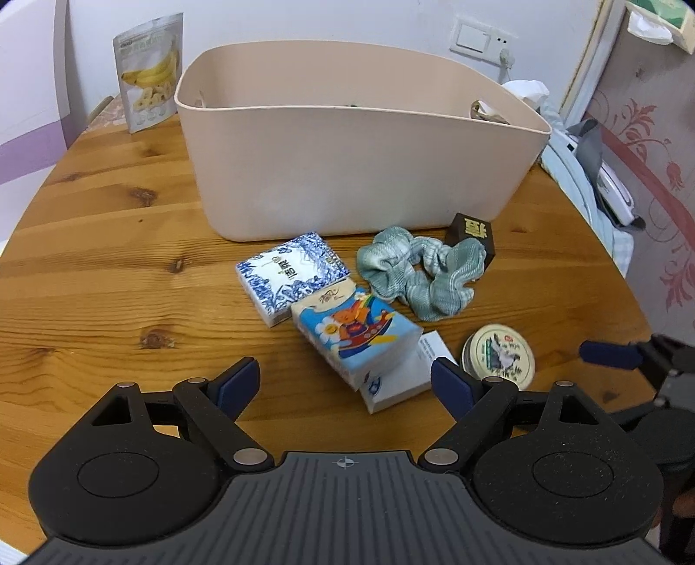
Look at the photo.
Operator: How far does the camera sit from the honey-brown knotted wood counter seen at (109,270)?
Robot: Measured from the camera, the honey-brown knotted wood counter seen at (109,270) is 21.2cm away.
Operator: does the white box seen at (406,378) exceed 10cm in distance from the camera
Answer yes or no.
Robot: yes
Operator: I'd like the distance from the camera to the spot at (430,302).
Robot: The spot at (430,302) has a depth from the camera of 20.9cm.
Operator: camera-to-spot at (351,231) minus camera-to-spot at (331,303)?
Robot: With the spot at (331,303) set to zero depth, the spot at (351,231) sits at 6.1cm.
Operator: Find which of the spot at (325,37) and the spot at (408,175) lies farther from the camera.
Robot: Between the spot at (325,37) and the spot at (408,175), the greater distance from the camera belongs to the spot at (325,37).
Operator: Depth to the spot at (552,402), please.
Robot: The photo places the spot at (552,402) at a depth of 7.5cm.
